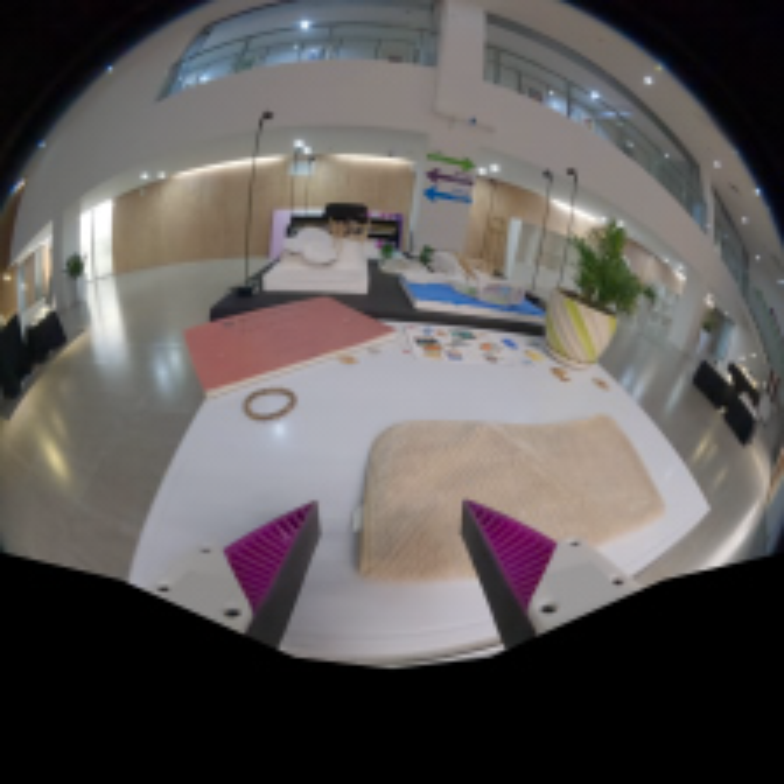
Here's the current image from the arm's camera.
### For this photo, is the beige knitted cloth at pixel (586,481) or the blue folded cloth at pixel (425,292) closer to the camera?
The beige knitted cloth

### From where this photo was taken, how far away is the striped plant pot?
Roughly 55.1 centimeters

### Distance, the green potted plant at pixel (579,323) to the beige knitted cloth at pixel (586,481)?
Roughly 37.3 centimeters

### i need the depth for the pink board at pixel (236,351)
Roughly 47.4 centimeters

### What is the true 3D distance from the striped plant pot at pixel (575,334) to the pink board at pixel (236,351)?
Roughly 65.7 centimeters

